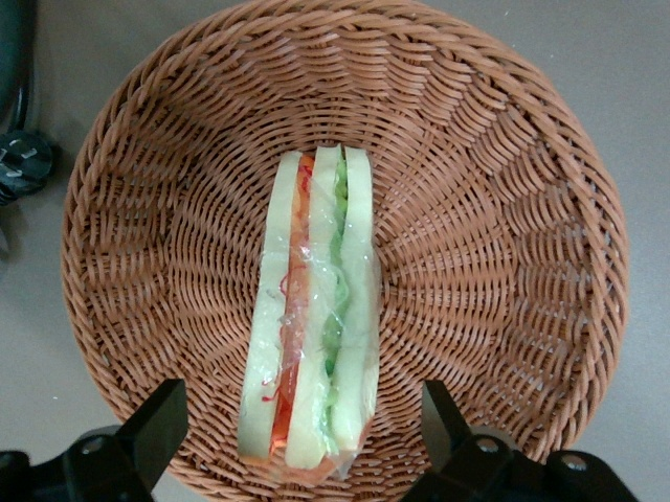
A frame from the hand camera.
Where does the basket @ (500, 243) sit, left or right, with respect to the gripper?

right

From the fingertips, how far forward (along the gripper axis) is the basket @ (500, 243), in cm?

~7.2 centimetres

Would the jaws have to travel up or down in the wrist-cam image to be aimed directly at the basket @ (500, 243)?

up

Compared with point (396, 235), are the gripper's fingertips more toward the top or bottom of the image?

bottom

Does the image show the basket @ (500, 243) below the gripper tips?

no

